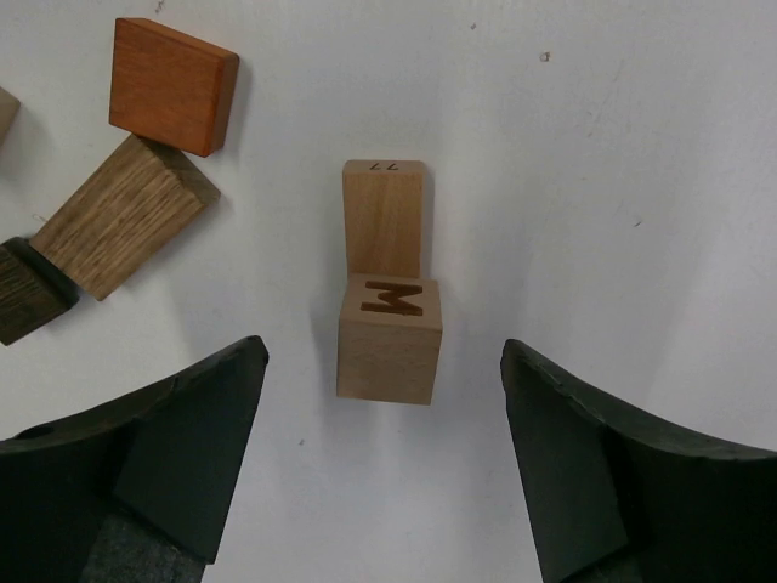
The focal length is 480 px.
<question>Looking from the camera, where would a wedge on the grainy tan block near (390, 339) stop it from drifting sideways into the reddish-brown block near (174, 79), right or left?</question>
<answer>left</answer>
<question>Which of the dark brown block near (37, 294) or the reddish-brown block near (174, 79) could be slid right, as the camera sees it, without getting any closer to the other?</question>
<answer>the reddish-brown block</answer>
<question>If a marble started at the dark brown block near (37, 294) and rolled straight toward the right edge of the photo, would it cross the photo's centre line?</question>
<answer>yes</answer>
